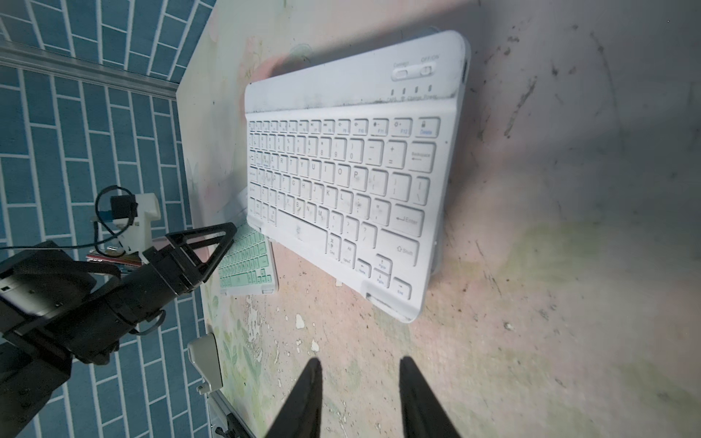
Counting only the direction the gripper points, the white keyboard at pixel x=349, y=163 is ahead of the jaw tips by 114 millimetres.
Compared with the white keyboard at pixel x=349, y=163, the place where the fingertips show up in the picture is lower.
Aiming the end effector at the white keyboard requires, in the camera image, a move up.
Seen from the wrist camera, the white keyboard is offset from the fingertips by 4 millimetres to the left.
